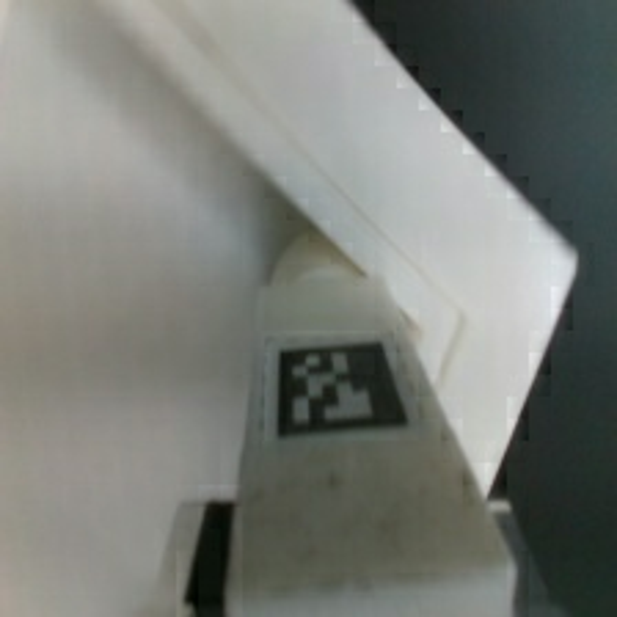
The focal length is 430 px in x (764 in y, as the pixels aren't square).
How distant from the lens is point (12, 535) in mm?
147

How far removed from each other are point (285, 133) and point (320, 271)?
21 millimetres

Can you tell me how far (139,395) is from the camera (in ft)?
0.46

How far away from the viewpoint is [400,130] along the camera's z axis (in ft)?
0.33

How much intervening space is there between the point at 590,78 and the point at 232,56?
10.4 centimetres

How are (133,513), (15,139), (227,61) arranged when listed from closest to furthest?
(227,61)
(15,139)
(133,513)

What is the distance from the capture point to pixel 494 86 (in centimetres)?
12.7

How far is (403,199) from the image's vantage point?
4.04 inches

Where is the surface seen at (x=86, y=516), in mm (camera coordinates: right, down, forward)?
(-75, 40, 146)

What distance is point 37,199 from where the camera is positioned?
12.8cm

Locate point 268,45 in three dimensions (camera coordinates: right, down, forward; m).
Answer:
(-0.010, -0.032, 0.096)

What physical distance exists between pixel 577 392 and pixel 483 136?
0.06 meters

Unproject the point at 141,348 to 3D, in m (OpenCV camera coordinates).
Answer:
(-0.053, 0.008, 0.136)

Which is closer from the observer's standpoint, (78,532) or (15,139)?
(15,139)

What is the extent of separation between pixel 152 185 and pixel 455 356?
89 mm

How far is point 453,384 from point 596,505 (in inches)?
3.11

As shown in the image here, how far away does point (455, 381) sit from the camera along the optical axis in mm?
110

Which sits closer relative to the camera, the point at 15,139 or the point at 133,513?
the point at 15,139

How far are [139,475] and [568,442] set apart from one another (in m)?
0.14

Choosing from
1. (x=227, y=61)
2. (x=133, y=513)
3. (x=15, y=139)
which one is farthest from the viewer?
(x=133, y=513)

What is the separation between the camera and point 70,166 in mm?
126

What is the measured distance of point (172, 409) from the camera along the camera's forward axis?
14.0cm

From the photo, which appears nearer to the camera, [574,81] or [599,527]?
[574,81]
